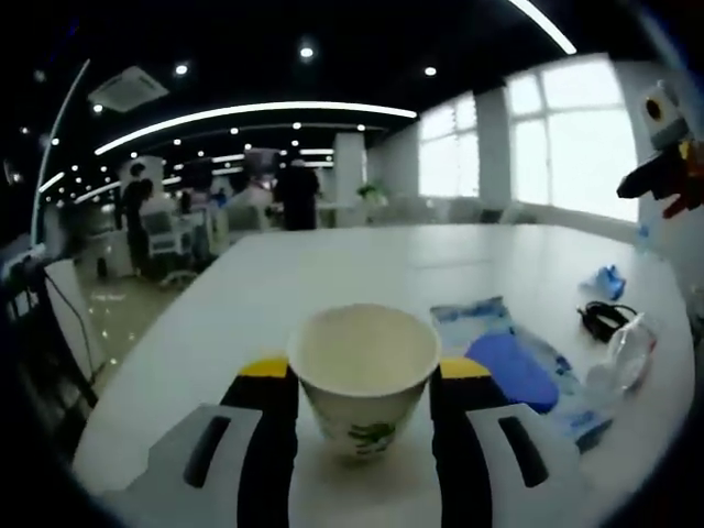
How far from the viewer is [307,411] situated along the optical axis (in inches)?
5.45

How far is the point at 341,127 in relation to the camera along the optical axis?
503.4 cm

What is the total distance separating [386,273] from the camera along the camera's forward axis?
1.436 ft

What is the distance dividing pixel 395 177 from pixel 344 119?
6.360 ft

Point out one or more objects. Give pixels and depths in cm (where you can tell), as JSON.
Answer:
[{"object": "black coiled cable", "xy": [603, 319]}, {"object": "clear plastic bottle", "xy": [627, 352]}, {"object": "white table", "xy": [330, 275], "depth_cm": 42.8}, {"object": "blue packet", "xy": [512, 369], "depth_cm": 15.4}, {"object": "paper cup", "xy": [364, 374]}]

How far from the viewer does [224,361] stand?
0.595 feet

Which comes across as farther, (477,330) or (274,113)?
(274,113)

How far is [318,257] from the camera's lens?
550 mm

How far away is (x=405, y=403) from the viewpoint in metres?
0.082

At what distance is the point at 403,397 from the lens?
80 mm

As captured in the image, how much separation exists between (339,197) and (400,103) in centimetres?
280.5

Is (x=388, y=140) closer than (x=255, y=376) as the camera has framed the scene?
No

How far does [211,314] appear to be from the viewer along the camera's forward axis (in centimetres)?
26.6

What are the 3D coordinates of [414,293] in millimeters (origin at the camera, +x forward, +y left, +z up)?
(349, -81, -53)

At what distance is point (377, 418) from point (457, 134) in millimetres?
4212

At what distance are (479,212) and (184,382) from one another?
2909 millimetres

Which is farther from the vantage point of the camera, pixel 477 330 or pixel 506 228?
pixel 506 228

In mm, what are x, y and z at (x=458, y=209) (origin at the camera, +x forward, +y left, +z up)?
(2546, -1135, 573)
